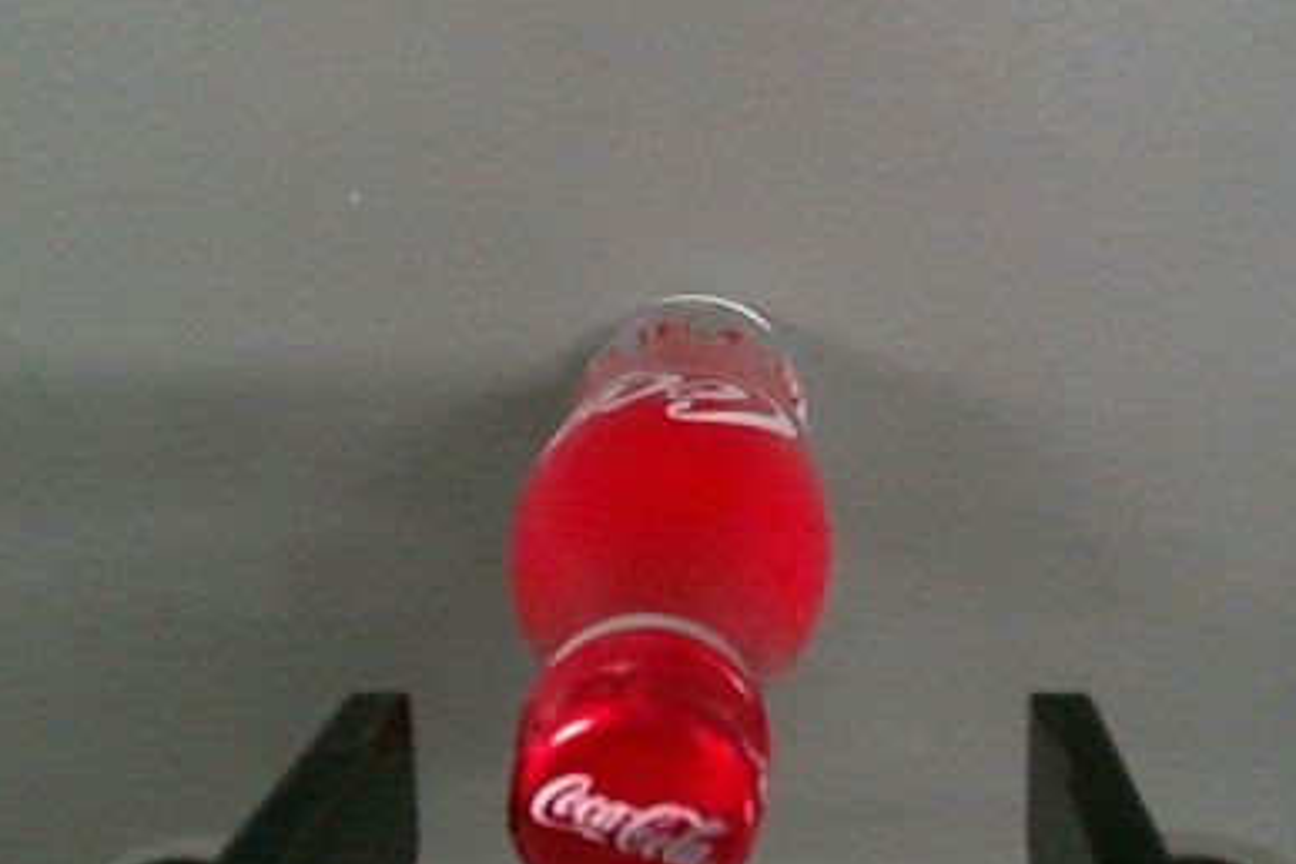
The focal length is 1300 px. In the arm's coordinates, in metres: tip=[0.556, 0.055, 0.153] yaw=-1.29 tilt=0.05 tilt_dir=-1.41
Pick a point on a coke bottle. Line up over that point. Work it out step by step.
Coke bottle: at (671, 544)
Going straight down, the gripper lands at: (704, 736)
Gap right in the picture ≈ -0.005 m
Gap up in the picture ≈ 0.015 m
Picture right, in the arm's axes = (cos(yaw), sin(yaw)) = (cos(-1.29), sin(-1.29)) = (0.277, -0.961)
Picture up, in the arm's axes = (-sin(yaw), cos(yaw)) = (0.961, 0.277)
Move = gap right · picture right + gap up · picture up = -0.005 · (0.277, -0.961) + 0.015 · (0.961, 0.277) = (0.013, 0.009) m
Target = tip + move = (0.556, 0.055) + (0.013, 0.009) = (0.569, 0.064) m
Distance to move = √(0.013² + 0.009²) = 0.016 m
Already lined up (within 0.02 m)? 0.016 < 0.02, so yes
